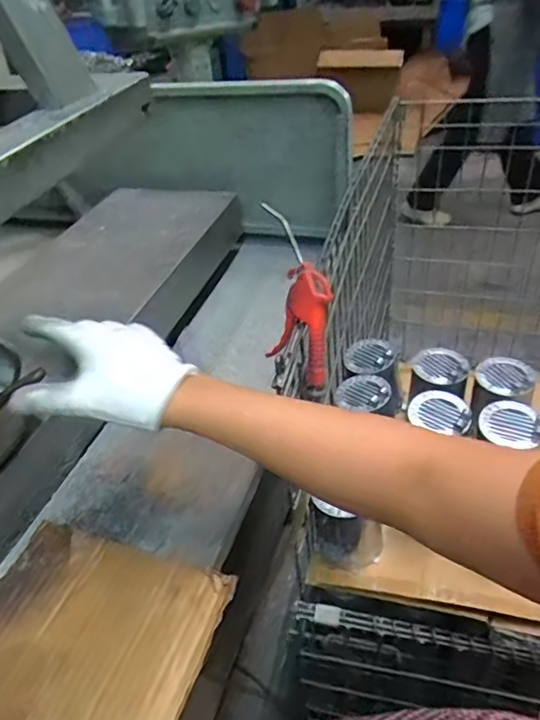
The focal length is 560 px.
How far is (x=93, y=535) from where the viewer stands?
0.540 m

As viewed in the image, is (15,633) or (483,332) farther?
(483,332)

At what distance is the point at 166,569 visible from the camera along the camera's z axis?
0.501m

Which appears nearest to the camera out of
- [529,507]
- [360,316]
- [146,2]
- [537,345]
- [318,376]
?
[529,507]

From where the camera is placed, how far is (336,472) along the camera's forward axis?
425 millimetres

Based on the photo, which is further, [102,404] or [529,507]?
[102,404]

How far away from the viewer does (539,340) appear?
5.130 ft

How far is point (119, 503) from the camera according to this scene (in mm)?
568

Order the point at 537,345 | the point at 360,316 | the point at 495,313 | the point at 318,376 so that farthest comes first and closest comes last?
1. the point at 495,313
2. the point at 537,345
3. the point at 360,316
4. the point at 318,376

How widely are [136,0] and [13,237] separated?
0.502 metres

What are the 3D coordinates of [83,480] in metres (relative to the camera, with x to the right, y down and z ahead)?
(-0.198, 0.128, 0.598)

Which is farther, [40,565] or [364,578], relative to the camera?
[364,578]

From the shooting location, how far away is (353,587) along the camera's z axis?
2.466 ft

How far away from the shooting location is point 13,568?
0.516m

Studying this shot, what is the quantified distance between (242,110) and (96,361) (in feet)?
2.114

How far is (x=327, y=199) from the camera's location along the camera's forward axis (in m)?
1.001

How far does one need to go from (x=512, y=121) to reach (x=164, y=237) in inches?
33.23

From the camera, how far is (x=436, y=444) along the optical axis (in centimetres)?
40.7

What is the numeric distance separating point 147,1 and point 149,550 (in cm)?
84.8

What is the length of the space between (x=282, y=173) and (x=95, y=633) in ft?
2.583

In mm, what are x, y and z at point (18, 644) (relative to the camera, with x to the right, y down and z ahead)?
(-206, 233, 459)

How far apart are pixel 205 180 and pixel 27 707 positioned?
34.87 inches

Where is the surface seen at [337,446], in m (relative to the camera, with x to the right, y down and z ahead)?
(0.052, 0.066, 0.427)
